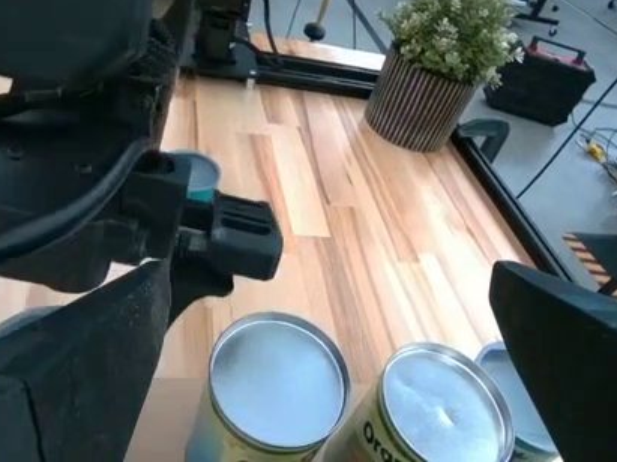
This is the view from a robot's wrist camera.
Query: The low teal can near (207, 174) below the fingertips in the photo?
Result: no
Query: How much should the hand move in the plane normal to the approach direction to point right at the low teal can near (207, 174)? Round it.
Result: left by 10 cm / down by 10 cm
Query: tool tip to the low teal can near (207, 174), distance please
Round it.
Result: 41 cm
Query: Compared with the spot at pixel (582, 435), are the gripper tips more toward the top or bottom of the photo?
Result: top
